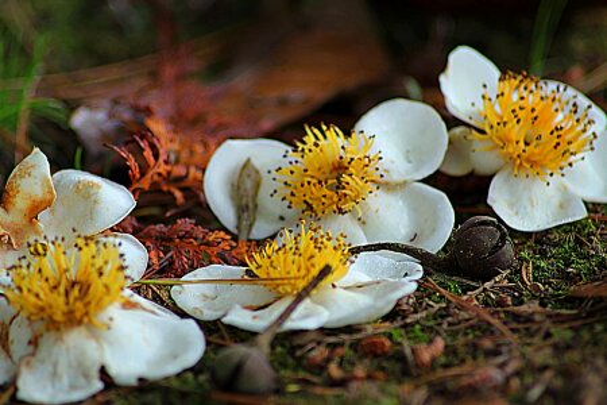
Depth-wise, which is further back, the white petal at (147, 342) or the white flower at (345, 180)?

My answer is the white flower.

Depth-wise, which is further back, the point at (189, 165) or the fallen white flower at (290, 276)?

My answer is the point at (189, 165).

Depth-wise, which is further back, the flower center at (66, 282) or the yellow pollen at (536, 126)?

My answer is the yellow pollen.

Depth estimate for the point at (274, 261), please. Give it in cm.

It's roughly 20.9 cm from the lens.

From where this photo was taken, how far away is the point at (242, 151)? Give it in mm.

About 244 mm.

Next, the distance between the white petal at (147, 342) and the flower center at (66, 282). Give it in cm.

1.6 cm

